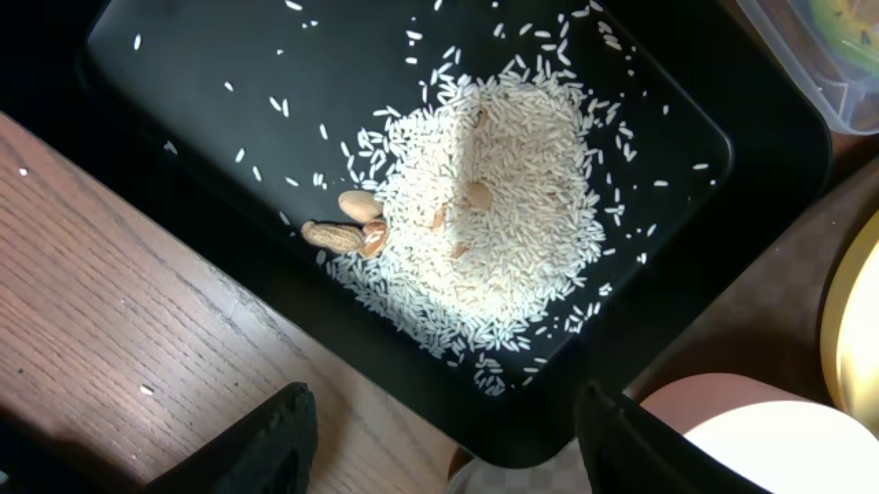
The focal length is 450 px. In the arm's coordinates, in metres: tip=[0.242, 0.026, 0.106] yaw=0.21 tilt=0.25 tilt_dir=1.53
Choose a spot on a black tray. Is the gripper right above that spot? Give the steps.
Black tray: pixel (749, 122)
Going straight down, the gripper lands at: (425, 268)
Gap right in the image ≈ 0.135 m
Gap up in the image ≈ 0.066 m
Image right, in the arm's axes = (cos(yaw), sin(yaw)) = (cos(0.21), sin(0.21)) = (0.978, 0.208)
Image up, in the arm's axes = (-sin(yaw), cos(yaw)) = (-0.208, 0.978)
Move = gap right × image right + gap up × image up = 0.135 × (0.978, 0.208) + 0.066 × (-0.208, 0.978) = (0.118, 0.093) m
Goal = tip + move = (0.242, 0.026) + (0.118, 0.093) = (0.360, 0.119) m
Distance to move = √(0.118² + 0.093²) = 0.150 m
Lined up (within 0.02 m)? 0.150 ≥ 0.02, so no
